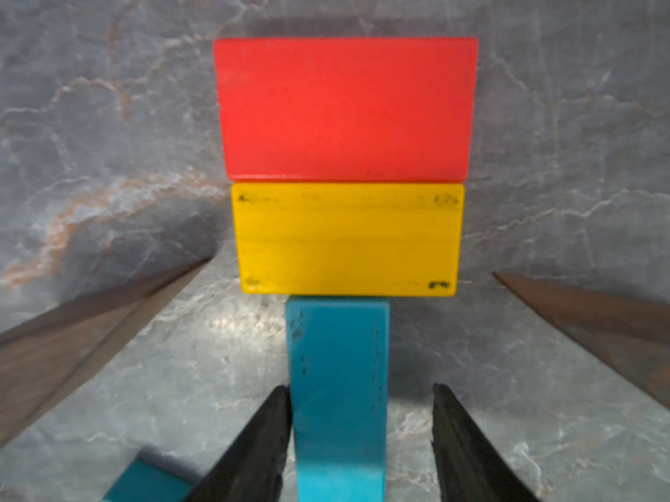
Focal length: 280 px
width (the yellow block near (x=349, y=239)) - 28 millimeters
straight-line distance the yellow block near (x=349, y=239) to the red block near (x=335, y=108) - 30 millimeters
the yellow block near (x=349, y=239) maximum length - 58 millimeters
depth to the red block near (x=335, y=108) - 68 millimeters
